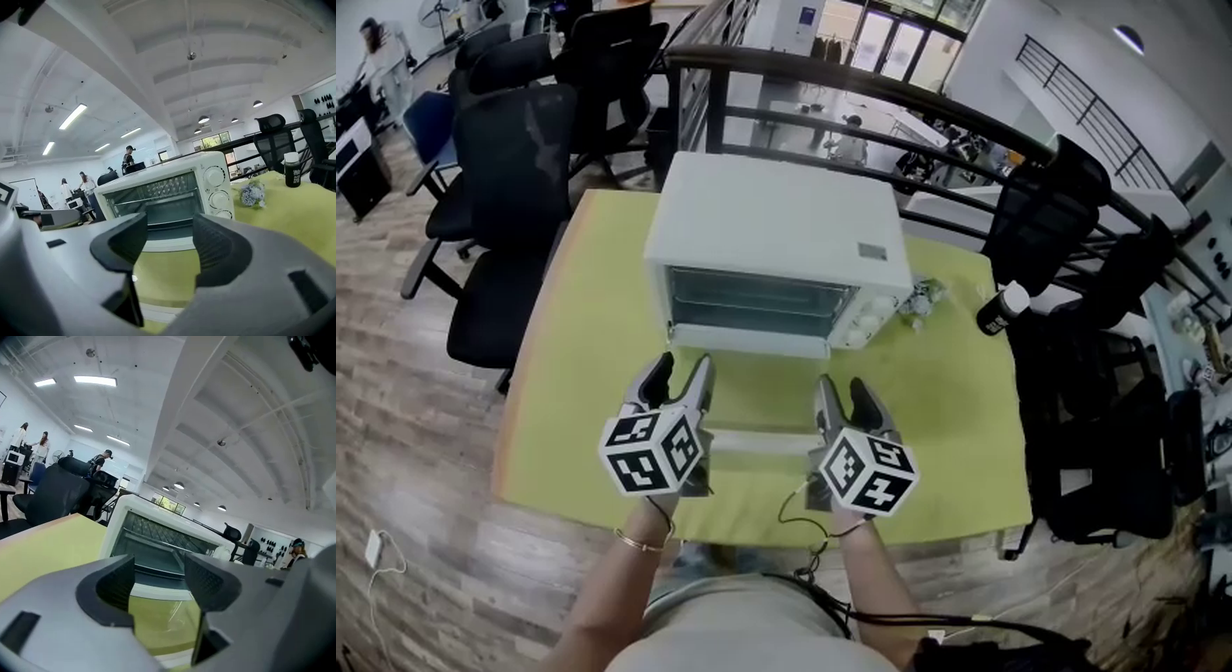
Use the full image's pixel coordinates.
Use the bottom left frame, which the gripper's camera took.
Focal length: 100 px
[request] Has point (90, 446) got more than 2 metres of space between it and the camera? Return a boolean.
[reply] true
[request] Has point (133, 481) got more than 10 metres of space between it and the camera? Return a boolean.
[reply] false
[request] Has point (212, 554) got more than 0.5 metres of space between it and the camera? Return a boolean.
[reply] false
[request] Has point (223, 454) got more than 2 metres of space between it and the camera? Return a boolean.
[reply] true
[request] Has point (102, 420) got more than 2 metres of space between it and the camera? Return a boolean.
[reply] true
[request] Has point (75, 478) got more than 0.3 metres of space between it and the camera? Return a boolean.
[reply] true
